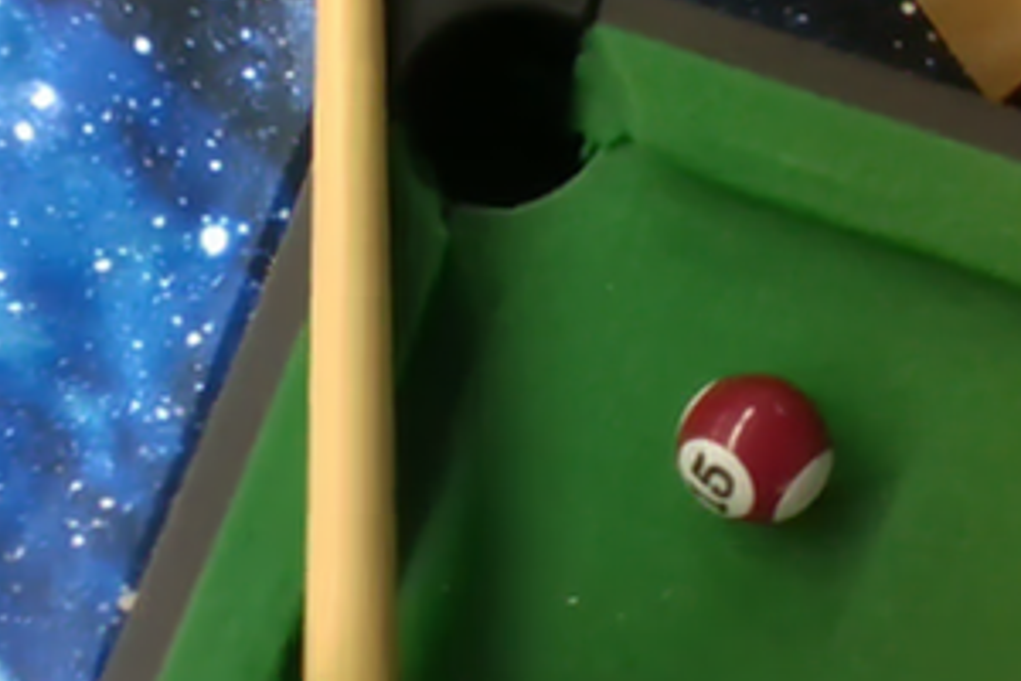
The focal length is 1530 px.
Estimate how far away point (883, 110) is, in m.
0.257
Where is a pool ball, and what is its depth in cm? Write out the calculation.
Pixel: (757, 461)
Opposite edges: (678, 449), (828, 449)
Size in pixels = 828 - 678 = 150 px
Real size ≈ 2.4 cm
Depth = focal length × real size / size in pixels = 1530 × 2.4 / 150 = 24.5 cm
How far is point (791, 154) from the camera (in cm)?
26.0
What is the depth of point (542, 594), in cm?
26.7
